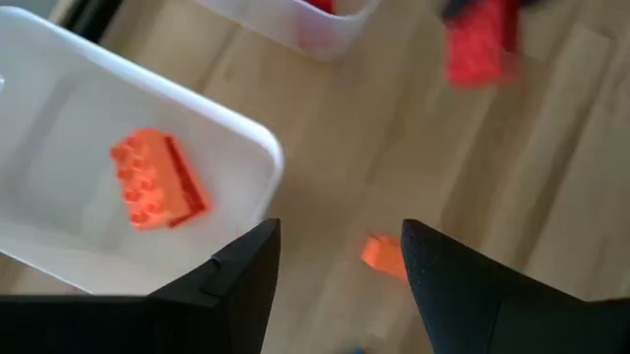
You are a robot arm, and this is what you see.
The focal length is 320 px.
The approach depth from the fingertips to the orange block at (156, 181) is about 97 millimeters.
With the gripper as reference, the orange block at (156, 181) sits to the left.
